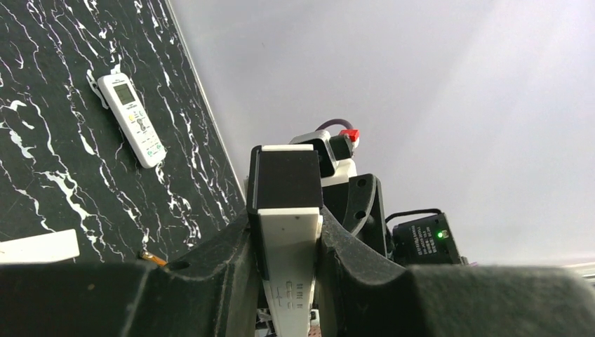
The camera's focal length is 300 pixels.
Prompt: Let me know the depth of the remote at <114, 84>. Measure in meters. Reply in plain English.
Response: Relative to the camera, the remote at <114, 84> sits at a depth of 0.395 meters.

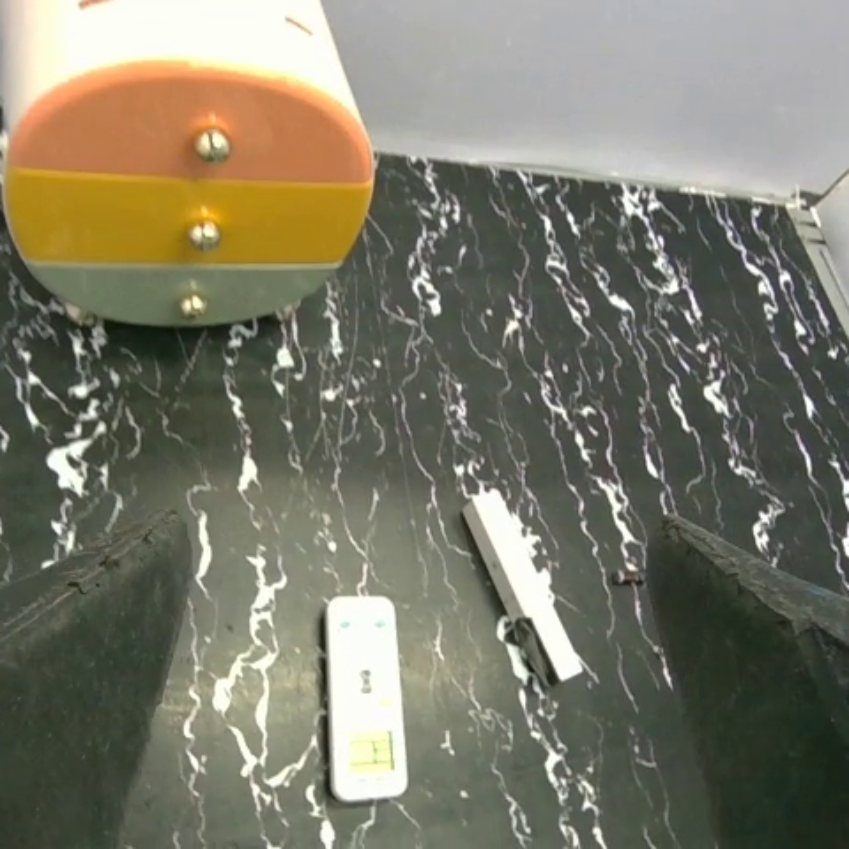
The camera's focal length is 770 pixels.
Prompt: Let me know the depth of the remote at <367, 726>. Measure in meters. Reply in plain English.
Response: Relative to the camera, the remote at <367, 726> sits at a depth of 0.505 meters.

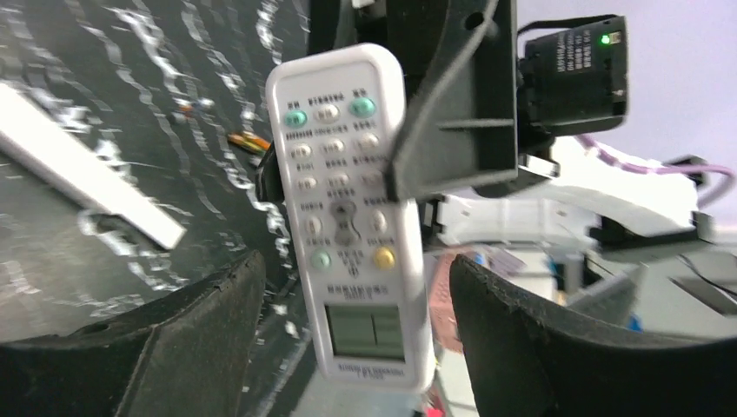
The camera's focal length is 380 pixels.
Prompt: Let me know the depth of the black module at <572, 95>. Measure in meters. Reply in plain English.
Response: Relative to the camera, the black module at <572, 95> sits at a depth of 0.216 meters.

